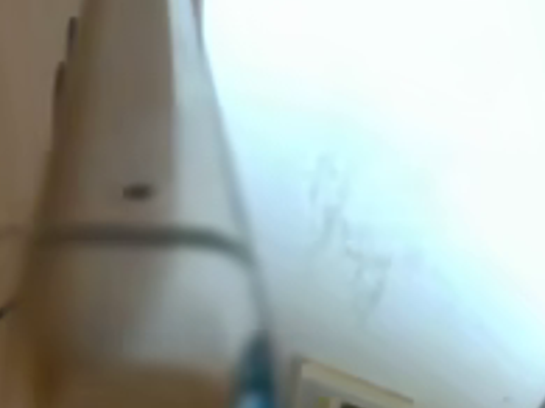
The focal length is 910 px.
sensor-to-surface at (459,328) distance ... 865 mm
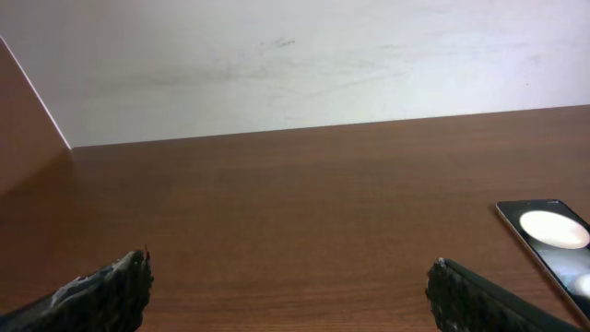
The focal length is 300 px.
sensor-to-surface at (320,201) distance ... 411 mm
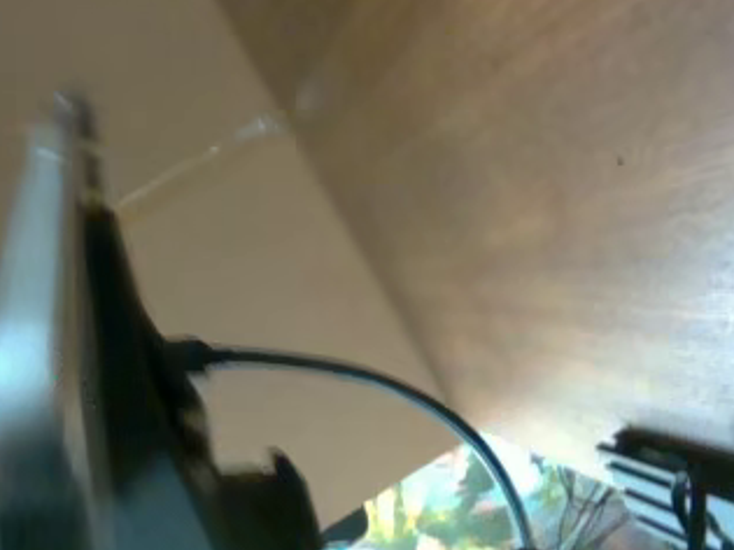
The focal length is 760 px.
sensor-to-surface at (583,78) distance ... 336 mm
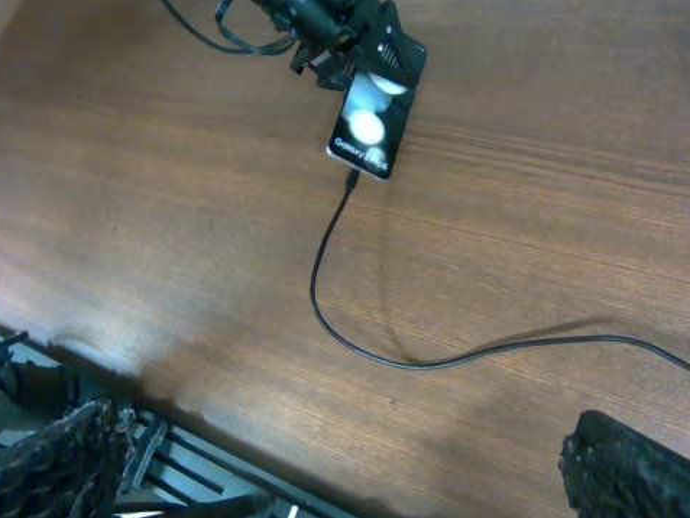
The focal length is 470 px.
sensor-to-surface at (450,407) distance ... 382 mm
